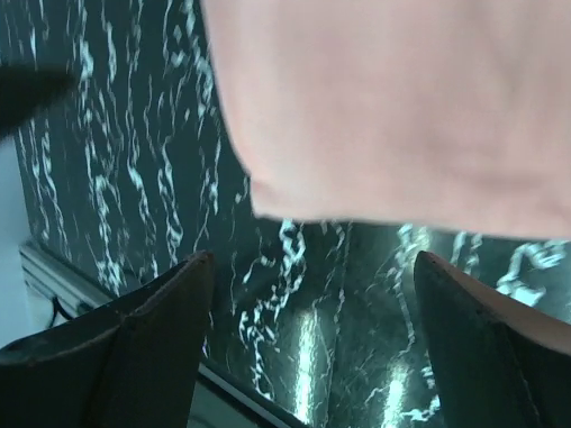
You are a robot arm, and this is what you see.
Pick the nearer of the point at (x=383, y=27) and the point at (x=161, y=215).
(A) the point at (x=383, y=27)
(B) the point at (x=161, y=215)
(A) the point at (x=383, y=27)
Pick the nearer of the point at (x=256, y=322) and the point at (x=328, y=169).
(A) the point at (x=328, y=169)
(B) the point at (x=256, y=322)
(A) the point at (x=328, y=169)
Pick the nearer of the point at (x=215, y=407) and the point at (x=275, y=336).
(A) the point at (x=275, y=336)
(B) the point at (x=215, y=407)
(A) the point at (x=275, y=336)
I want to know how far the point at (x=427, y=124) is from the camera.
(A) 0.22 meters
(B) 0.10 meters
(A) 0.22 meters
